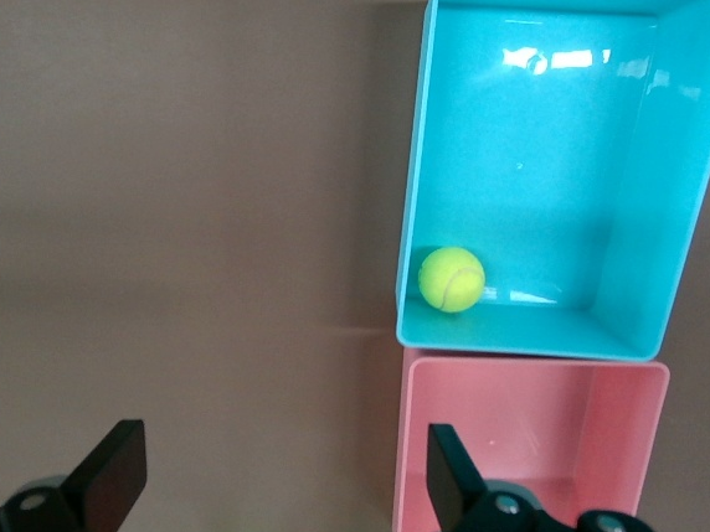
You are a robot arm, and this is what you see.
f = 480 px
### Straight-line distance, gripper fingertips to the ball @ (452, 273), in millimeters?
331

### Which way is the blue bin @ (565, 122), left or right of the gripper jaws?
right

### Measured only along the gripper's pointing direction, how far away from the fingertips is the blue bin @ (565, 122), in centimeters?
33.0

